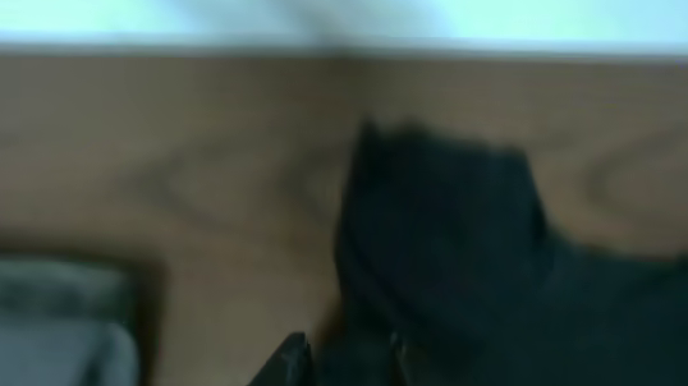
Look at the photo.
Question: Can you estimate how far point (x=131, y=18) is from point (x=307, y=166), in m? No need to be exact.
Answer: ~0.15m

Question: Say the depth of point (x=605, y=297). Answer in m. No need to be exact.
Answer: ~0.25m

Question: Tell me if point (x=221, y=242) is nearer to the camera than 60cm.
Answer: yes

